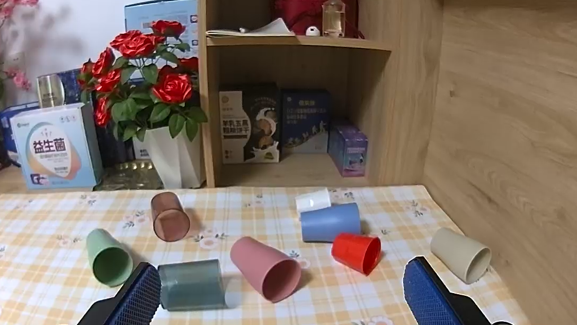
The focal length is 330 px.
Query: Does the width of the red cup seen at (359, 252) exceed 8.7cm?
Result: no
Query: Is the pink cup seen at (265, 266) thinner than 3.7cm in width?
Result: no
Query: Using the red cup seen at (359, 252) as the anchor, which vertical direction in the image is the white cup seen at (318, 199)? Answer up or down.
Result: up
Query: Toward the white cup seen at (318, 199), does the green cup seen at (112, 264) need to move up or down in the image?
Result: up
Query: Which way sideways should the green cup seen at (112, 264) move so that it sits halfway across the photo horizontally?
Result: right
